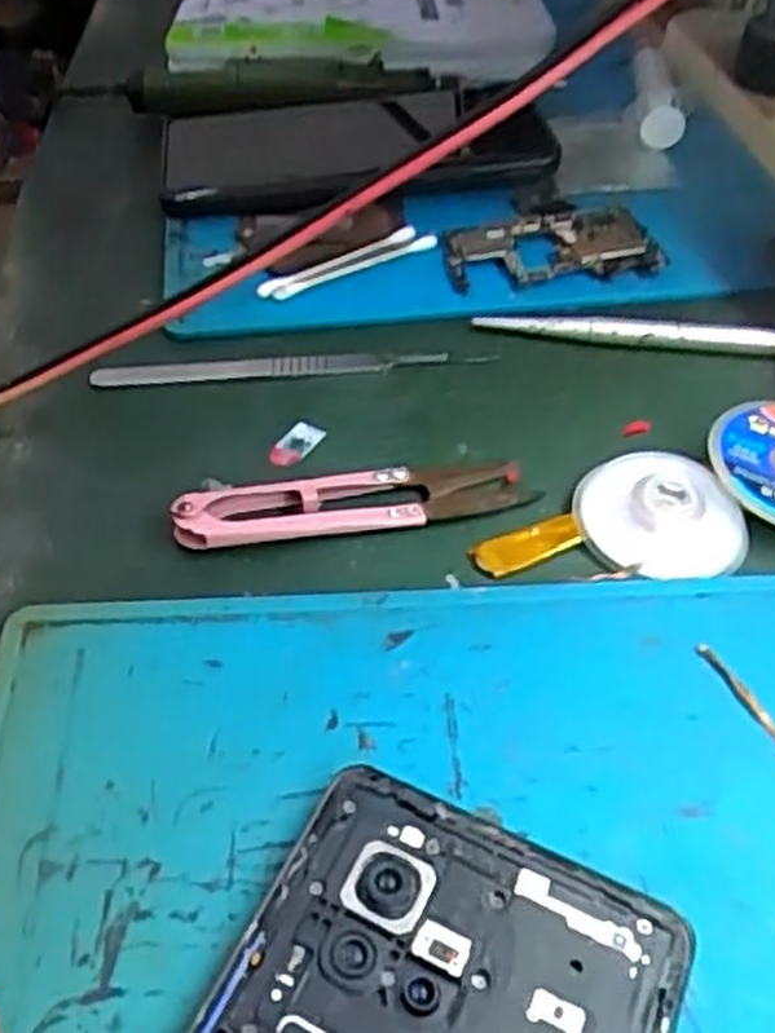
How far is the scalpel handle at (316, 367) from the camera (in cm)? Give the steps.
Endpoints: (88, 378), (493, 356)
Real size ≈ 13.7 cm
Size in the image = √((493 − 88)² + (378 − 356)²) = 406 px
Focal length ≈ 950 px
Distance = focal length × real size / size in the image = 950 × 13.7 / 406 = 32.1 cm
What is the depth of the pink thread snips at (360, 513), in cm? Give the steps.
Endpoints: (170, 523), (518, 485)
Real size ≈ 9.9 cm
Size in the image = √((518 − 170)² + (523 − 485)²) = 350 px
Distance = focal length × real size / size in the image = 950 × 9.9 / 350 = 26.9 cm
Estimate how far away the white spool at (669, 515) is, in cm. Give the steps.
Endpoints: (571, 514), (744, 514)
Real size ≈ 4.7 cm
Size in the image = 744 − 571 = 173 px
Distance = focal length × real size / size in the image = 950 × 4.7 / 173 = 25.8 cm
